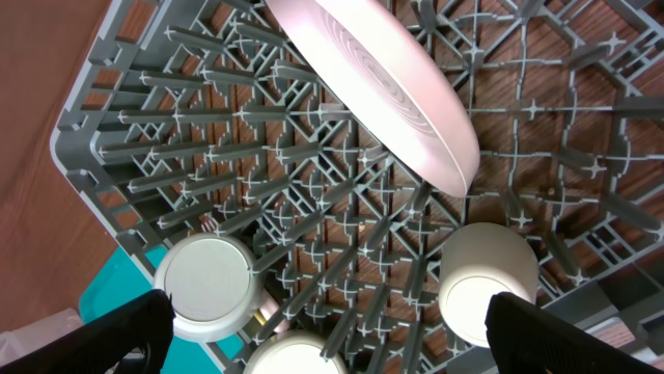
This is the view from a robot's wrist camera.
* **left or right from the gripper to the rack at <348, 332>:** right
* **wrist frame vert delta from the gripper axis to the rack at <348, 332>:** 22.3 centimeters down
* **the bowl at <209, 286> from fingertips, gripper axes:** 12.1 centimeters left, then 15.9 centimeters down, then 19.0 centimeters forward
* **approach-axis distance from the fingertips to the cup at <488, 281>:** 10.2 centimeters
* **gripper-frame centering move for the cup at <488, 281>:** 10.3 centimeters right, then 7.6 centimeters down
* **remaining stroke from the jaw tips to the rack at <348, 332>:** 19.1 centimeters
